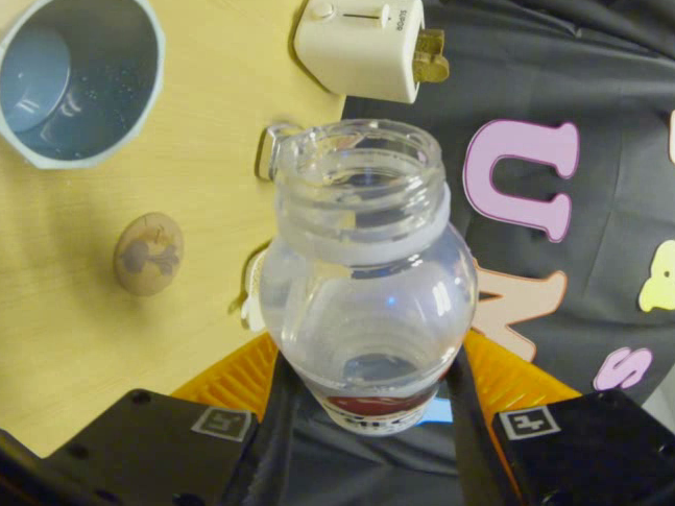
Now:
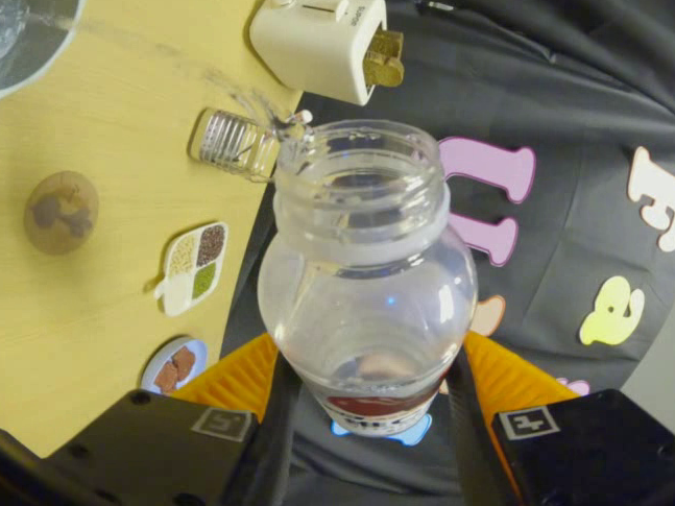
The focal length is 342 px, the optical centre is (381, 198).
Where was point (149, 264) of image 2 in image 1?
[232, 286]
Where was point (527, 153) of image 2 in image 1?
[569, 128]
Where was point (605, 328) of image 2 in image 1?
[663, 293]
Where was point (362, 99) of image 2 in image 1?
[411, 97]
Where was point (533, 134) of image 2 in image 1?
[572, 108]
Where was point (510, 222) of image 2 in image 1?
[563, 198]
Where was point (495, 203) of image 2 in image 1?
[546, 181]
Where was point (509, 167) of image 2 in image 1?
[555, 143]
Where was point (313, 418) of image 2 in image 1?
hidden
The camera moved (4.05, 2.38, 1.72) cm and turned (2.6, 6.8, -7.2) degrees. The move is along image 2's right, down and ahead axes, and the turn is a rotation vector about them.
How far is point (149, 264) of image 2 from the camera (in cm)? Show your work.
Match in image 1: (232, 286)
Lens distortion: too large to triangulate
Depth ≈ 35.9 cm
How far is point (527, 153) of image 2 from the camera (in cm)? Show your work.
Match in image 1: (569, 128)
Lens distortion: too large to triangulate
Depth ≈ 87.7 cm
